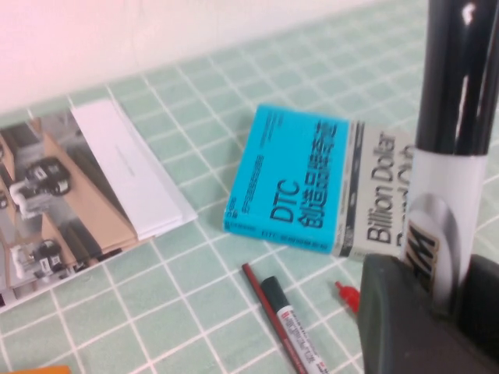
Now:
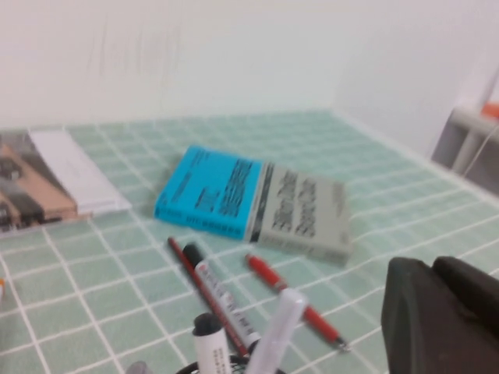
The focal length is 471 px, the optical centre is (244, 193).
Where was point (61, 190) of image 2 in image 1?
[116, 207]
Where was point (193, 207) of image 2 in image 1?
[269, 216]
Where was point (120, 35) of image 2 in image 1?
out of view
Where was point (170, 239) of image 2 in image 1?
[245, 266]
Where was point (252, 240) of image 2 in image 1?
[341, 254]
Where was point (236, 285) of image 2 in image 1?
[326, 330]
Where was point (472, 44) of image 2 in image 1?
out of view
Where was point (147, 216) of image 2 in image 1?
[216, 229]
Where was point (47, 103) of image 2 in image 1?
[85, 63]
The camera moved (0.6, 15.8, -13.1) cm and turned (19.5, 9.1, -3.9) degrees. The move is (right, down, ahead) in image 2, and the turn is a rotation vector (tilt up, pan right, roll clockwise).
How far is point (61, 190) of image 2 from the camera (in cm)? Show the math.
Match in image 1: (116, 207)
Lens distortion: small
Corrected for the turn = (116, 207) rotated by (-19.5, -9.1, 3.9) degrees = (11, 369)
Shift in y = 369 - 190 = 179 px
Pixels from centre = 369 - 193 = 176 px
Depth = (focal length * move down - pixels from centre * move ahead) / shift = (471 * 15.8 - 176 * (-13.1)) / 179 = (7441.8 - (-2305.6)) / 179 = 9747.4 / 179 = 54.5 cm
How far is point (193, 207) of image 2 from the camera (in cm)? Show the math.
Match in image 1: (269, 216)
Lens distortion: small
Corrected for the turn = (269, 216) rotated by (-19.5, -9.1, 3.9) degrees = (185, 386)
Shift in y = 386 - 207 = 179 px
Pixels from centre = 386 - 193 = 193 px
Depth = (focal length * move down - pixels from centre * move ahead) / shift = (471 * 15.8 - 193 * (-13.1)) / 179 = (7441.8 - (-2528.3)) / 179 = 9970.1 / 179 = 55.7 cm
